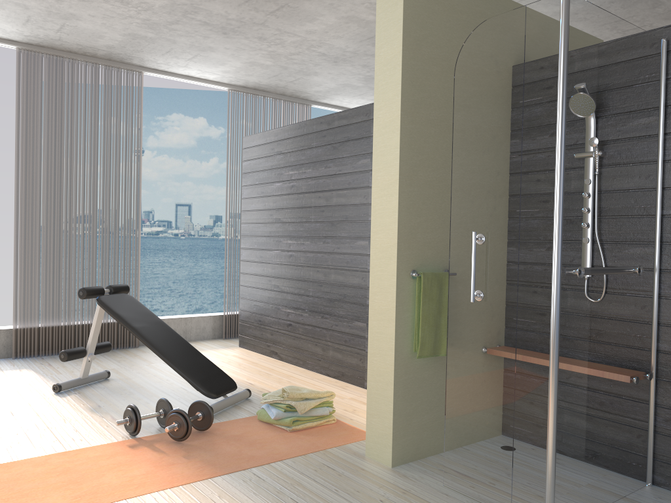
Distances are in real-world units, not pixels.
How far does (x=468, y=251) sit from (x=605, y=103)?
805mm

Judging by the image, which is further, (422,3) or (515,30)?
(422,3)

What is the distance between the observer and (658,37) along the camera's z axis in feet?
8.91

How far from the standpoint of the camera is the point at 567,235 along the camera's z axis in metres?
2.21

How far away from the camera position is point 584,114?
226 cm

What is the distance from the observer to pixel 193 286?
34.5m

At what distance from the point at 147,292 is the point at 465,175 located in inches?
1329

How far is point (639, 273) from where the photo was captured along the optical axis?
101 inches

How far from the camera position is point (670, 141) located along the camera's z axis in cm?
267

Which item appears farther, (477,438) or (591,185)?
(477,438)

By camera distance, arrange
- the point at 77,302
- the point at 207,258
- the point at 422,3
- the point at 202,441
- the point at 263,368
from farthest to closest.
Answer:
the point at 207,258, the point at 77,302, the point at 263,368, the point at 202,441, the point at 422,3

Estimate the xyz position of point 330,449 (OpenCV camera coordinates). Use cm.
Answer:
(-3, 105, 309)

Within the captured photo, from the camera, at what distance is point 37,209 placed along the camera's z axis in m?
5.19

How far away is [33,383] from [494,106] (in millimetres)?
3806

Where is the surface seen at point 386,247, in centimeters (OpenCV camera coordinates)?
(26, -2, 289)

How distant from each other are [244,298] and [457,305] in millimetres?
3623

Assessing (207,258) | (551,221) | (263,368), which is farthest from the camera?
(207,258)

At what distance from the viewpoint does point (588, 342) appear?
7.64ft

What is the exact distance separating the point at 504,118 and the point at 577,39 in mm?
389

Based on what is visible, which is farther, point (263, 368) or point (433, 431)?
point (263, 368)

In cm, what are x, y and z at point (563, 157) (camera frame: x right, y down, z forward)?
(85, -35, 218)

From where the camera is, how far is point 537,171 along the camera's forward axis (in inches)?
88.8

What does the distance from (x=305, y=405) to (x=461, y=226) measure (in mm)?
1498
